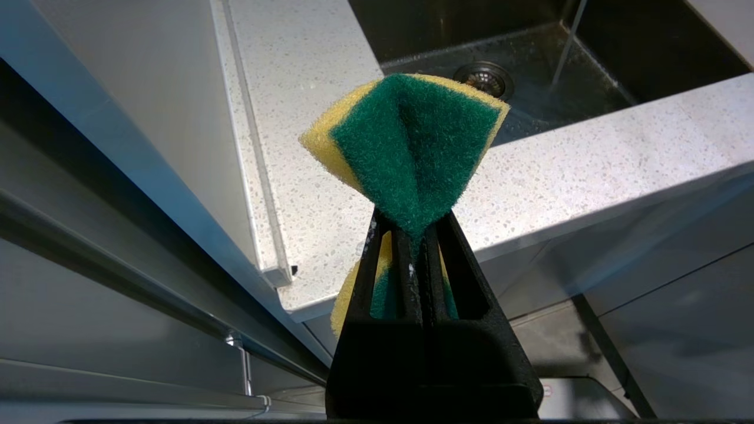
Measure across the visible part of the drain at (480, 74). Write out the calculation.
Real size ~ 11.0 cm
Opposite edges: (462, 66), (513, 88)
Size in pixels = sqrt((513 - 462)**2 + (88 - 66)**2) = 56 px
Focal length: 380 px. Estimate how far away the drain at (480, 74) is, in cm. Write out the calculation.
Depth = focal length * real size / size in pixels = 380 * 11.0 / 56 = 74.6 cm
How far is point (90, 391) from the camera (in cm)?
15.6
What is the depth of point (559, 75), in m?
0.757
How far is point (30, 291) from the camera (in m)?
0.141
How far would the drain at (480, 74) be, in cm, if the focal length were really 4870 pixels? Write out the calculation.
Depth = focal length * real size / size in pixels = 4870 * 11.0 / 56 = 956.6 cm
